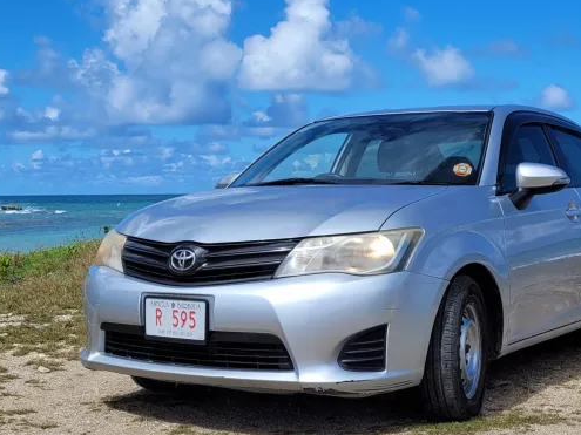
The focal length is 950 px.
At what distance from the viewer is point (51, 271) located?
41.2ft

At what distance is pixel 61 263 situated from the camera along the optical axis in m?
13.2

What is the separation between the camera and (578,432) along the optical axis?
4.51 m

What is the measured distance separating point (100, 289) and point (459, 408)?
6.12 feet

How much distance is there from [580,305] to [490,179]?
1.42 m

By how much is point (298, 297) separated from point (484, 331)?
120 cm

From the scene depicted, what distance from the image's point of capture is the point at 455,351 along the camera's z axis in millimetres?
4523

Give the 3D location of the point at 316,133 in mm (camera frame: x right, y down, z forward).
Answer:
(167, -543, 6104)

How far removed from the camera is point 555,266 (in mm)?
5620

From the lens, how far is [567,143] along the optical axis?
6.51m

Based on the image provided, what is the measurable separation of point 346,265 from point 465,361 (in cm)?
89

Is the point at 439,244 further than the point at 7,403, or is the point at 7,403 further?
the point at 7,403

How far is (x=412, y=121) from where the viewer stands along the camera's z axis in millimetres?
5741

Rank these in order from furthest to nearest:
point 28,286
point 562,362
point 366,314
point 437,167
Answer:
point 28,286 → point 562,362 → point 437,167 → point 366,314

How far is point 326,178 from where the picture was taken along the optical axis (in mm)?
5500

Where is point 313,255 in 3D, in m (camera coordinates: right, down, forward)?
(0.11, 0.17, 4.31)

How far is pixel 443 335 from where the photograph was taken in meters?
4.50

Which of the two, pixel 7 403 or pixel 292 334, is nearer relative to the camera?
pixel 292 334

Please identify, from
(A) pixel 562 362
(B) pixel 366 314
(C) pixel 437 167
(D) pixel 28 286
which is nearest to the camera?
(B) pixel 366 314

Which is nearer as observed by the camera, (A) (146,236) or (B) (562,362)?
(A) (146,236)

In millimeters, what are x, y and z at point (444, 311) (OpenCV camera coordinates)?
(736, 449, 4536)

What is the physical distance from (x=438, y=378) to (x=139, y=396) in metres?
1.84

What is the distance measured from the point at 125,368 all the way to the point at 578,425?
2.25m
